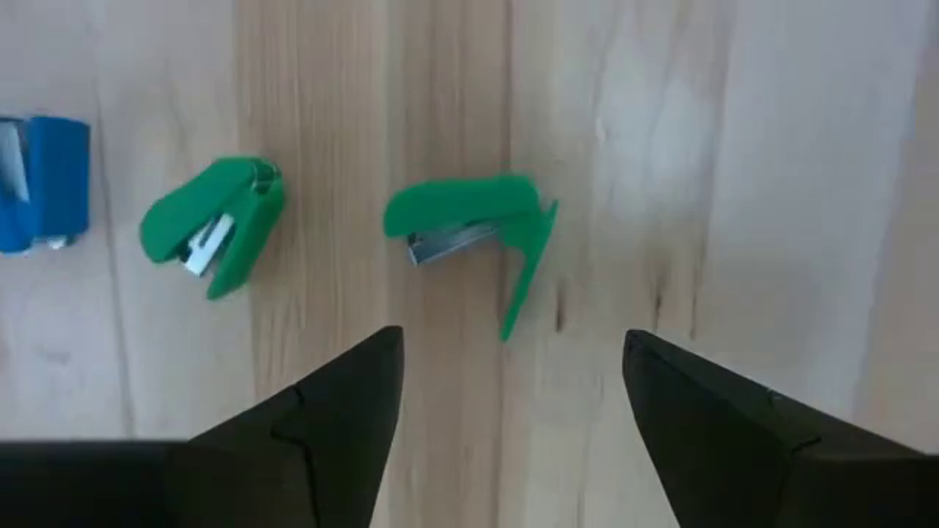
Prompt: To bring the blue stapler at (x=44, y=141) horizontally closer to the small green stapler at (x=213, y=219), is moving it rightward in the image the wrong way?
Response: no

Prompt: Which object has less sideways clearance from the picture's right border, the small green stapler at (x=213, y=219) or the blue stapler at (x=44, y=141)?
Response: the small green stapler

